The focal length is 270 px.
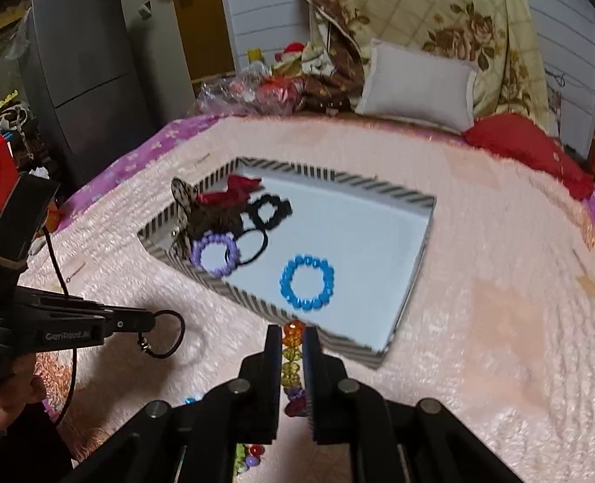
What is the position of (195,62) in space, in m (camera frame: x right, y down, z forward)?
(-0.562, -1.034, 1.189)

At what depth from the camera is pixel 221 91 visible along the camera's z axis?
897 mm

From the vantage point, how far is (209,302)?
0.261m

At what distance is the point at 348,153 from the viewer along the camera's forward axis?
50.3cm

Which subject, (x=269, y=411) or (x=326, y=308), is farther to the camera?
(x=326, y=308)

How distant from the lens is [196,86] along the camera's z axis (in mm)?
1299

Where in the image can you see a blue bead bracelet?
(307, 284)

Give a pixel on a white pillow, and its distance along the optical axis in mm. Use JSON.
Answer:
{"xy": [419, 84], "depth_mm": 730}

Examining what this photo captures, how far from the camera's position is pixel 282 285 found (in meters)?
0.263

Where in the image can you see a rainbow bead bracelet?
(293, 359)

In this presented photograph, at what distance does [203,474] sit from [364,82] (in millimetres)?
1057

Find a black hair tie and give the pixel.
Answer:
(170, 333)

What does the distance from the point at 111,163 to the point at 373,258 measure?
148.3 centimetres

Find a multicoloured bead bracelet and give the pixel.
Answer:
(249,454)

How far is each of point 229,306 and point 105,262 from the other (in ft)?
0.784

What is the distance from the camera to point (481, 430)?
0.437ft

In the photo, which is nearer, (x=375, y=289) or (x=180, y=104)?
(x=375, y=289)

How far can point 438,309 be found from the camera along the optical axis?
0.227 metres

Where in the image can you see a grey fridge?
[81, 71]

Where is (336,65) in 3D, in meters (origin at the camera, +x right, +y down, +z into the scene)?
(0.149, -0.654, 0.825)

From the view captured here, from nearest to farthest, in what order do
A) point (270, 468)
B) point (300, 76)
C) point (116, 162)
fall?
point (270, 468) < point (116, 162) < point (300, 76)

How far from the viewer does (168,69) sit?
1287 millimetres

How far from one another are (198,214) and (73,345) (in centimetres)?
25.8
